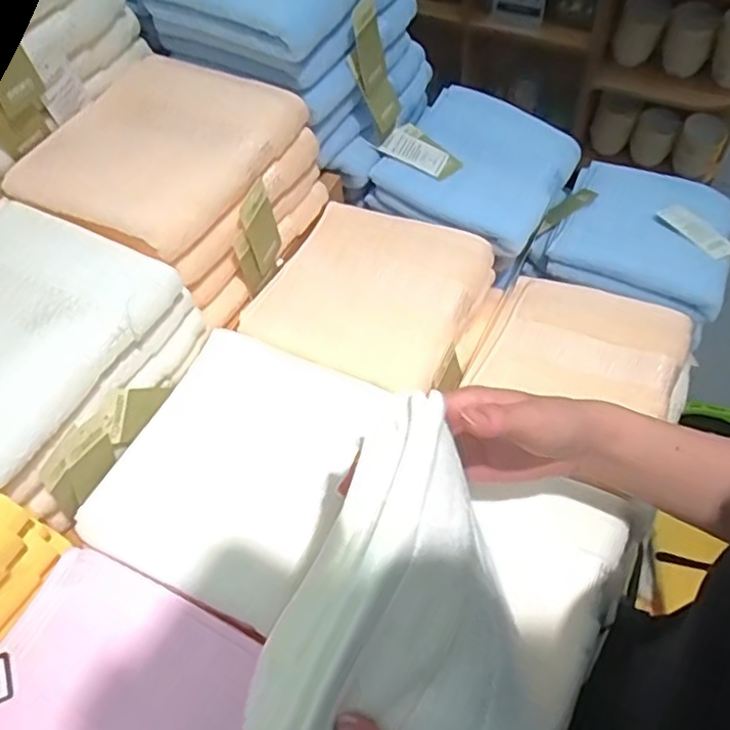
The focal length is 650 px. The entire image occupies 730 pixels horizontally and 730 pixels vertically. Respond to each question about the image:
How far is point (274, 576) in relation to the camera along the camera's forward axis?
40.1 centimetres

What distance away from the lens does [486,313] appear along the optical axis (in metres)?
0.644

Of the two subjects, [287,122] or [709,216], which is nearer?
[287,122]

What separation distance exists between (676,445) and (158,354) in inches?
14.00

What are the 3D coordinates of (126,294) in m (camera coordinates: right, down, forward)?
(-0.156, -0.046, 0.423)

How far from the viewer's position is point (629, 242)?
628 millimetres

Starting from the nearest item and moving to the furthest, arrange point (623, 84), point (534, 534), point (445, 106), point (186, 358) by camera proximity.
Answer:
point (534, 534), point (186, 358), point (445, 106), point (623, 84)

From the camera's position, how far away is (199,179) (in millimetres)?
475

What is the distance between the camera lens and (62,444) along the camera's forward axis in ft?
1.342

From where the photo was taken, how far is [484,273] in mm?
567

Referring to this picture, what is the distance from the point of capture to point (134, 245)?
452 millimetres

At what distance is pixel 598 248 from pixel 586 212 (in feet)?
0.204

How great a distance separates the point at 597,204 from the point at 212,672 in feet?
1.848

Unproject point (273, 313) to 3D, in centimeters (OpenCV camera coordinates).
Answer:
(-7.4, -4.2, 52.6)

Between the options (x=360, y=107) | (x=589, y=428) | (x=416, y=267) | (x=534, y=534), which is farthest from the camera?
(x=360, y=107)

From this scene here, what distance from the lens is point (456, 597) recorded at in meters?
0.270

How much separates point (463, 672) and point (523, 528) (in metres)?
0.198

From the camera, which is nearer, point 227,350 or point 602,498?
point 602,498

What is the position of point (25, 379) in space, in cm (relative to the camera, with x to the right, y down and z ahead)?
(-20.3, 0.9, 38.7)

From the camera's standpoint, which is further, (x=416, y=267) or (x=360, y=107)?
(x=360, y=107)

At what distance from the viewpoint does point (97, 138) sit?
1.631ft

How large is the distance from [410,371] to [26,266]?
0.284 metres

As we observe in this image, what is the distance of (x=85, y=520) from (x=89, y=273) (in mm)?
165
